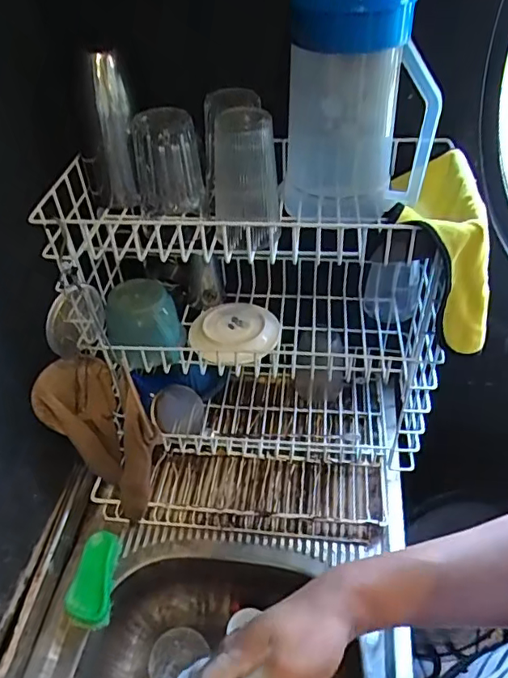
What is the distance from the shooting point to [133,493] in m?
0.764

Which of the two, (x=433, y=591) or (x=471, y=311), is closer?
(x=433, y=591)

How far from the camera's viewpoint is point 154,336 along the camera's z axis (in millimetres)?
735

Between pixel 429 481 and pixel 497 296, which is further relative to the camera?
pixel 429 481

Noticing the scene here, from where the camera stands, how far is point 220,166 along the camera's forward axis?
2.006 feet

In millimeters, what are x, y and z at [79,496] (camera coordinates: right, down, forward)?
(-263, 237, 804)

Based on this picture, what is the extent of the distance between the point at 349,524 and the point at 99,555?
356 mm

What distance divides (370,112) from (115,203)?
1.125ft

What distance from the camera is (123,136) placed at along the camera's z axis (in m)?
0.669

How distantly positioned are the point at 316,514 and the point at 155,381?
0.331 meters

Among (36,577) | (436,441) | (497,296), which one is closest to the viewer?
(36,577)

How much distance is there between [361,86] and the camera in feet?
2.127

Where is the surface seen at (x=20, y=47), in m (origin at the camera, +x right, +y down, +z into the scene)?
(-0.250, -0.313, 0.572)

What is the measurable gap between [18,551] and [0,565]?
3.4 centimetres

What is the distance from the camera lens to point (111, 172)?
69.1 cm

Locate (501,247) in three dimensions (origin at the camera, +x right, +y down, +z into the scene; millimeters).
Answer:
(373, -137, 802)

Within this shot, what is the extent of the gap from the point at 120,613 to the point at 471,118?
2.802ft

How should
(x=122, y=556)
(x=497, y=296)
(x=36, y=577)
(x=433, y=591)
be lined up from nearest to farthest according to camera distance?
(x=433, y=591)
(x=36, y=577)
(x=122, y=556)
(x=497, y=296)

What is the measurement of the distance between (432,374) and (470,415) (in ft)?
1.288

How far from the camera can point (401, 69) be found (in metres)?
0.595

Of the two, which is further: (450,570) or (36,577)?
(36,577)

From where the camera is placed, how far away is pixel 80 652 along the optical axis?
70.4 cm

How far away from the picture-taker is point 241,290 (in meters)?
0.863
